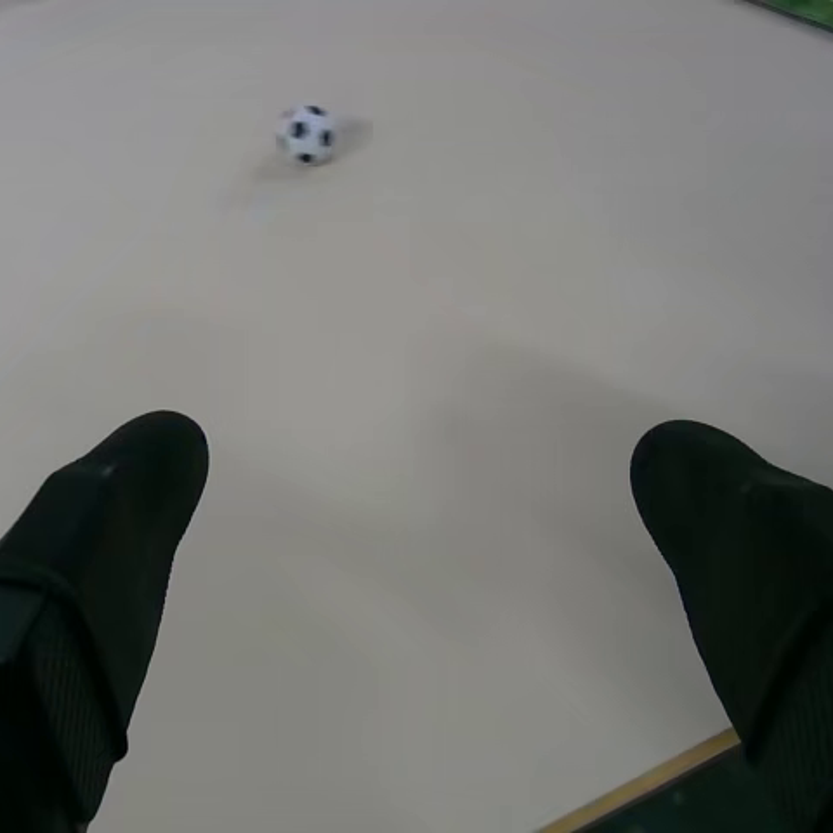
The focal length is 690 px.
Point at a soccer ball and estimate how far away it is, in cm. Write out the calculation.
Pixel: (306, 134)
Opposite edges: (278, 135), (335, 135)
Span in the image = 335 − 278 = 57 px
Real span ≈ 2.5 cm
Depth = focal length × real span / span in the image = 690 × 2.5 / 57 = 30.3 cm
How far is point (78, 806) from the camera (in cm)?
6.7
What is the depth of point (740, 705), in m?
0.08
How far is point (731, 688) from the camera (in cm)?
7.8
